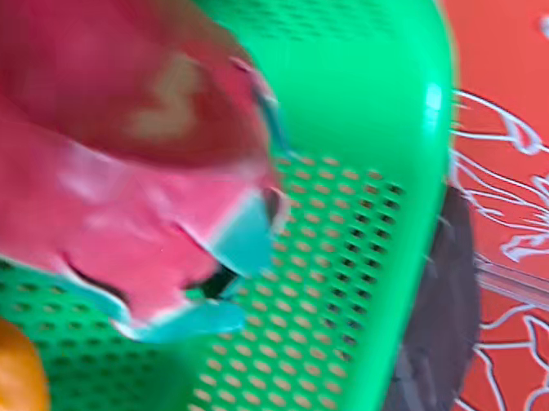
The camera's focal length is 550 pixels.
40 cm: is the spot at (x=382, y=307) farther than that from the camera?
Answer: No
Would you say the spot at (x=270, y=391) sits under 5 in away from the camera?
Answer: No
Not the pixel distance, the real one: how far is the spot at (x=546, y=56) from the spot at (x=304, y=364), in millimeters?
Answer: 211 mm
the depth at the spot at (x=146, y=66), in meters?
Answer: 0.140 m
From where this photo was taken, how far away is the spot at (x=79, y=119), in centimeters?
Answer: 13.4 cm
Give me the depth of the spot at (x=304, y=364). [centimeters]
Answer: 27.8 cm
